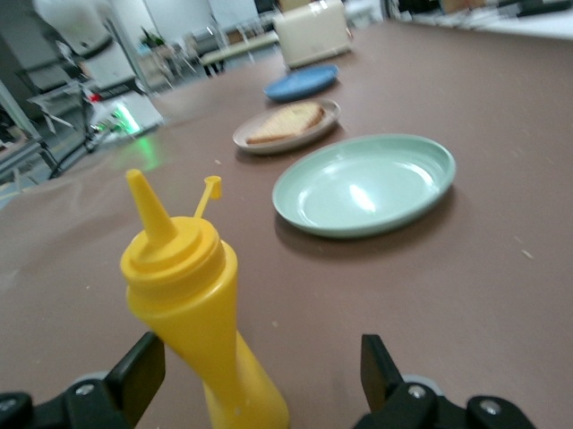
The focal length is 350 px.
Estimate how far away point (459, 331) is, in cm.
22.9
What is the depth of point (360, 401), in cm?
20.9
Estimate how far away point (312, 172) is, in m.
0.460
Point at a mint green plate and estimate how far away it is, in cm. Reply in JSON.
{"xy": [363, 187], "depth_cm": 40.5}
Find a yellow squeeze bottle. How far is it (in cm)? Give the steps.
Position in the image: (177, 265)
Edges: (141, 319), (235, 291)
Size in the image = √((235 − 141)² + (319 − 291)²) = 98 px
Actual size ≈ 3.4 cm
Distance = focal length × actual size / size in the image = 350 × 3.4 / 98 = 12.1 cm
